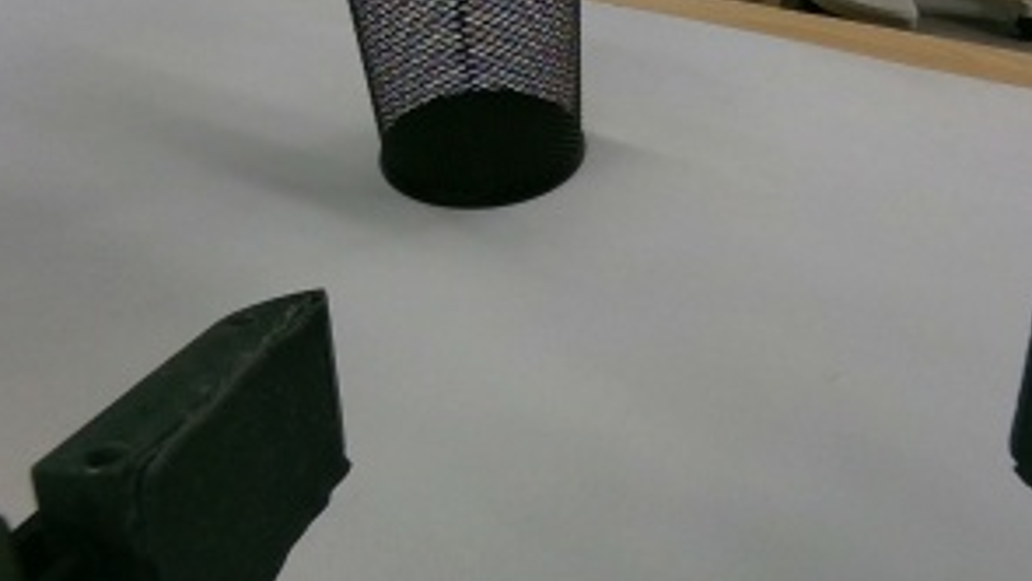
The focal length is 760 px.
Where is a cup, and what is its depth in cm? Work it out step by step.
Position in the image: (463, 47)
Edge pixels: (358, 36), (578, 36)
Span in pixels = 578 - 358 = 220 px
True span ≈ 7.6 cm
Distance from the camera = focal length · true span / span in pixels = 760 · 7.6 / 220 = 26.3 cm
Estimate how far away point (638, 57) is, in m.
0.384
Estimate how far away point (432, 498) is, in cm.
18.7
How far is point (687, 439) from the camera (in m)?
0.201
